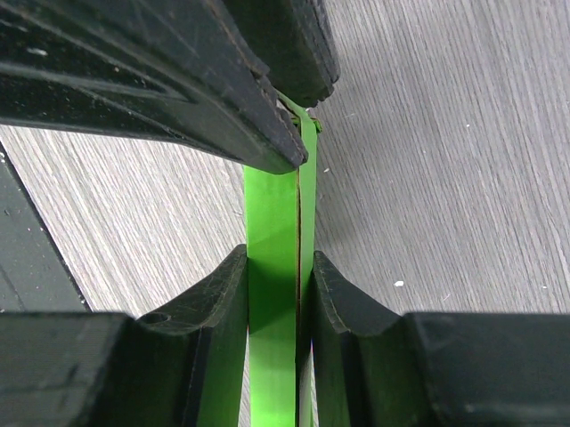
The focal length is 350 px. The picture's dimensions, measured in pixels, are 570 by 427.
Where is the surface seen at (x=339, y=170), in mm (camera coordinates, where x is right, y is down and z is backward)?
(30, -24, -194)

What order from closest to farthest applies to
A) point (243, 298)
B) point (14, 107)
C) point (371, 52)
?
1. point (14, 107)
2. point (243, 298)
3. point (371, 52)

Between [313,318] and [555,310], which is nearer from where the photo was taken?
[313,318]

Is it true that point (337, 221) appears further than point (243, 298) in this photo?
Yes

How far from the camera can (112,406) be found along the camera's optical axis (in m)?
0.035

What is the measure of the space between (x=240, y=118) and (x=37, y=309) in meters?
0.241

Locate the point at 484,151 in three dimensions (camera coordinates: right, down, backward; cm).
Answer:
(10.6, -3.3, -18.6)

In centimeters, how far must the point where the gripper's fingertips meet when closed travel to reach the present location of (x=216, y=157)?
7.8

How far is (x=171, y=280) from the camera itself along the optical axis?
0.216 m

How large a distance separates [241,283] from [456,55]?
0.159 metres

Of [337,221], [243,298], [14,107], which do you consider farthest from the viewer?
[337,221]

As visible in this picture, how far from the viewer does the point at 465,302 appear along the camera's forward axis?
0.207 meters

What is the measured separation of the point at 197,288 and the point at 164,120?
0.047 meters

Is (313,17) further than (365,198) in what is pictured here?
No

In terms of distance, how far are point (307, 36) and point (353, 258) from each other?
0.490 feet

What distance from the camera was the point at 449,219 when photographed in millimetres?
196

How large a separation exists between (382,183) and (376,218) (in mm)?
20

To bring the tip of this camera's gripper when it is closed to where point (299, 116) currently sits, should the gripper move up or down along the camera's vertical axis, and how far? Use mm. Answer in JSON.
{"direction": "up", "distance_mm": 48}

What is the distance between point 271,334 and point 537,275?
0.551 ft

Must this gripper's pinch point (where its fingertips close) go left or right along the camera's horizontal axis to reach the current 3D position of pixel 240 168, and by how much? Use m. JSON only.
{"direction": "left", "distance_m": 0.023}

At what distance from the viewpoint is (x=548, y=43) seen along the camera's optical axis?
0.566ft

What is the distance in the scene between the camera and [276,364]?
0.426ft

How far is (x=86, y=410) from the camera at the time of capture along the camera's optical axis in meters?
0.031

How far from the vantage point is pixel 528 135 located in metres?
0.183

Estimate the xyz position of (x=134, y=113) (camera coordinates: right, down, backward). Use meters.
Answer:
(-0.032, -0.021, -0.073)

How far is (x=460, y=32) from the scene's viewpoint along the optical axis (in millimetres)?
174

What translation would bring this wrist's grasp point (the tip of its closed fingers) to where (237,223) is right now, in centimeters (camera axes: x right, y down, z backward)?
(-2.6, -1.2, -5.6)
